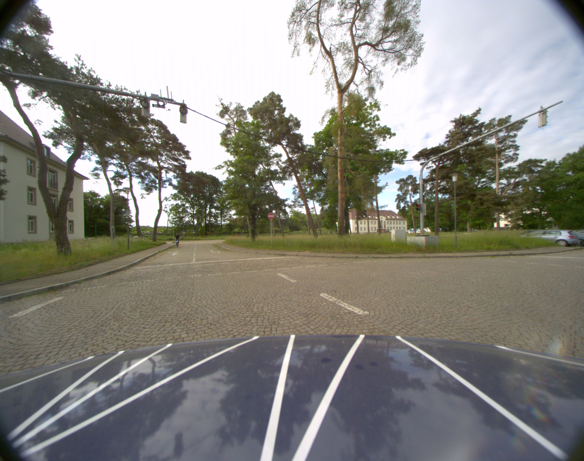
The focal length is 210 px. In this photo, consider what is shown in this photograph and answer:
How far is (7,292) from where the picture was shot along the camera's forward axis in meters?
6.35

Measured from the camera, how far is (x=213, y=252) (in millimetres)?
18605

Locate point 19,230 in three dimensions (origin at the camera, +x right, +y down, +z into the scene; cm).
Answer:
(-3082, -31, 2310)

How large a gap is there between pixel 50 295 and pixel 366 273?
10.8 meters

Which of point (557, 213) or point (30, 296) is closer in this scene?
point (30, 296)

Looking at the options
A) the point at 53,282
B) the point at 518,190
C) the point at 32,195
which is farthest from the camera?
the point at 518,190

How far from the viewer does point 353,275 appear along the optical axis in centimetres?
806

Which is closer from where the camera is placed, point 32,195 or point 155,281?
point 155,281

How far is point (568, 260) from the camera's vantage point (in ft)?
35.7

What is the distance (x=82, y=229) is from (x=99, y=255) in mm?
33726

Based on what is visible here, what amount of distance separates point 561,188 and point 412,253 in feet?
269

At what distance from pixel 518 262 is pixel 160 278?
17.1m

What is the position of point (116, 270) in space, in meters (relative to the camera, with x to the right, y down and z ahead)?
(-8.51, 1.83, 9.88)

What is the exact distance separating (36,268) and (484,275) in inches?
728

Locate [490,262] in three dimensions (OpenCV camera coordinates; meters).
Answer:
(10.45, 1.56, 10.84)

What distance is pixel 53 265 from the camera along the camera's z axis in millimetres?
9930

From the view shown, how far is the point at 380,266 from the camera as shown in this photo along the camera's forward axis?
10246mm

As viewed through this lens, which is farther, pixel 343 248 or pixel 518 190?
pixel 518 190

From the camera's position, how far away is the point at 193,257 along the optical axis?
15035mm

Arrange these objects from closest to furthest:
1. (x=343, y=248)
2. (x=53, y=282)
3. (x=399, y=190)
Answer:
(x=53, y=282), (x=343, y=248), (x=399, y=190)

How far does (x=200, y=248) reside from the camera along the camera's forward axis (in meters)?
24.5

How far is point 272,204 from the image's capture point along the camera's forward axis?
78.3 feet

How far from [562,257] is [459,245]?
499cm
